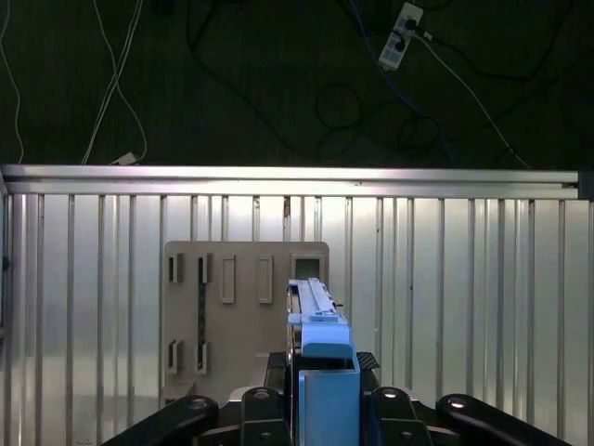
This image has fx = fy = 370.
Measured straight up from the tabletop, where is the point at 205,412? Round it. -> Approx. 37 centimetres
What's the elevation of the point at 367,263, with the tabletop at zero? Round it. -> Approx. 0 centimetres
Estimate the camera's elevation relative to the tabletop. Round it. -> Approx. 47 centimetres
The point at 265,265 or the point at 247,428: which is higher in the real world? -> The point at 247,428
